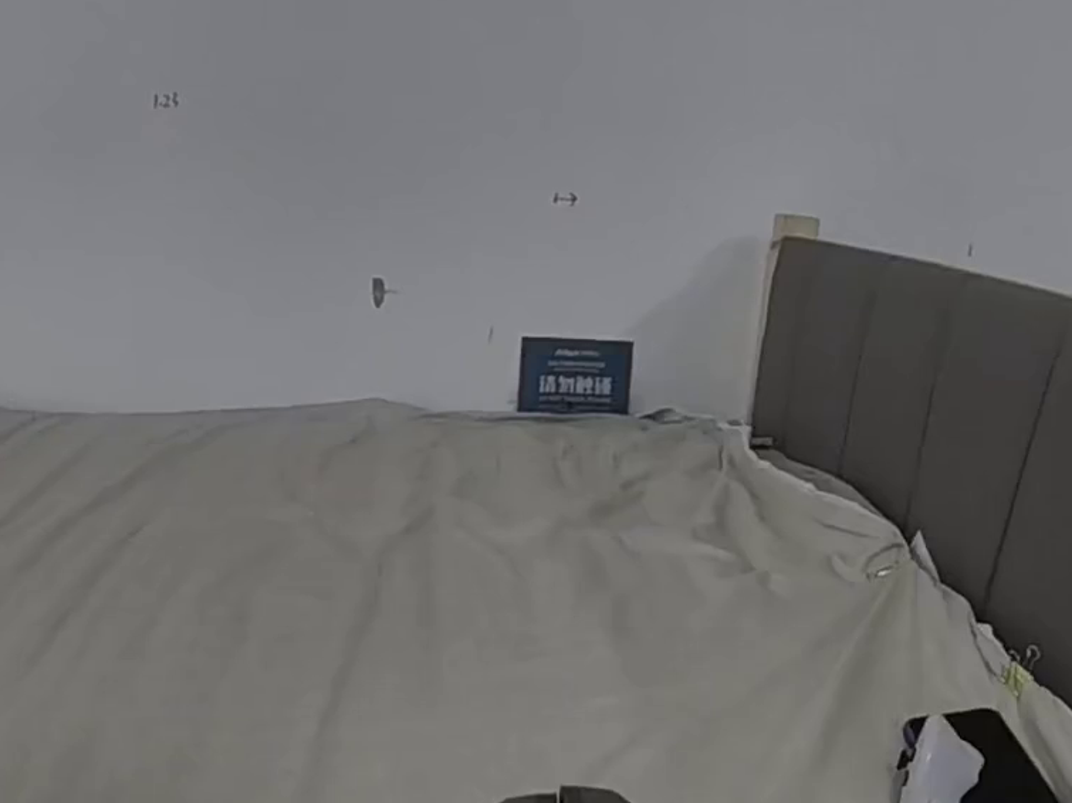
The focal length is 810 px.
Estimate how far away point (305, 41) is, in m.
1.03
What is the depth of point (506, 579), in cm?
69.1
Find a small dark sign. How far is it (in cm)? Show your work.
Position in the image: (560, 376)
Edge pixels: (519, 375), (630, 378)
Apparent size = √((630 - 519)² + (378 - 375)²) = 111 px
True size ≈ 17.6 cm
Depth = focal length · true size / apparent size = 810 · 17.6 / 111 = 128.4 cm
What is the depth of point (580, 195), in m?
1.18
